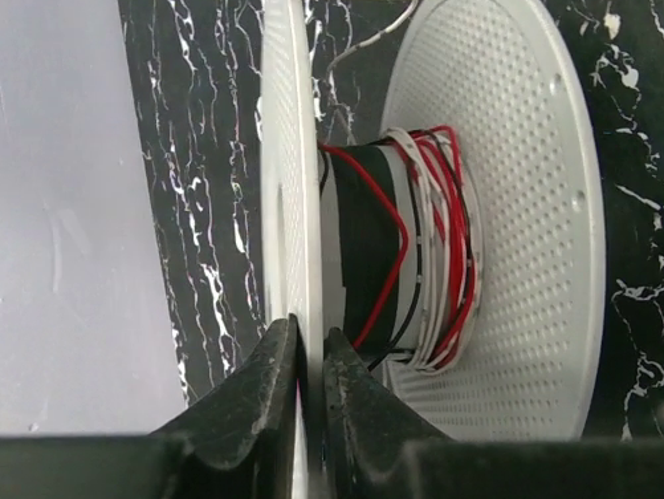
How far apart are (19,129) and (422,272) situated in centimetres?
48.5

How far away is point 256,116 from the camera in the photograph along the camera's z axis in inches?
15.95

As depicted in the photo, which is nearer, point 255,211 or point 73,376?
point 255,211

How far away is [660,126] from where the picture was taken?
0.211 metres

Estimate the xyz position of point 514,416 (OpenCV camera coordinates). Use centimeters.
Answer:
(5.7, 5.2, 17.8)

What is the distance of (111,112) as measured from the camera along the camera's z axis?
1.919 feet

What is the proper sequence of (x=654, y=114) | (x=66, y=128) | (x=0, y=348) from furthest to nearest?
1. (x=66, y=128)
2. (x=0, y=348)
3. (x=654, y=114)

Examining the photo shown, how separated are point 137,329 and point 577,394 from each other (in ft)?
1.599

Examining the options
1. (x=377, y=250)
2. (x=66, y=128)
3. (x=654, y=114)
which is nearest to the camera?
(x=377, y=250)

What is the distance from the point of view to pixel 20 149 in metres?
0.528

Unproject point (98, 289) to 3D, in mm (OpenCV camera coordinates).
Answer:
(-227, 40, 551)

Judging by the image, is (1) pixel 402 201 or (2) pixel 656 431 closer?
(1) pixel 402 201

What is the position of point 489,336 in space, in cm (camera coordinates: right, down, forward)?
(5.1, 2.8, 18.8)

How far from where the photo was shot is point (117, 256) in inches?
22.30

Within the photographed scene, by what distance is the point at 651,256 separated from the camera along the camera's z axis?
0.216 meters

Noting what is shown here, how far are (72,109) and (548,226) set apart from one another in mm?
529

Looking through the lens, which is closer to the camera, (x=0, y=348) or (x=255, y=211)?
(x=255, y=211)

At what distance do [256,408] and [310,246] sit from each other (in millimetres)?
45

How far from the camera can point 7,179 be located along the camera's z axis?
20.29 inches

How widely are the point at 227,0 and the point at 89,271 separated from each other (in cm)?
28.7

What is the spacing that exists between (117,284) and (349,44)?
0.356m

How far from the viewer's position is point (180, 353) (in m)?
0.535

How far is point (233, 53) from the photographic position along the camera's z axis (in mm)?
420
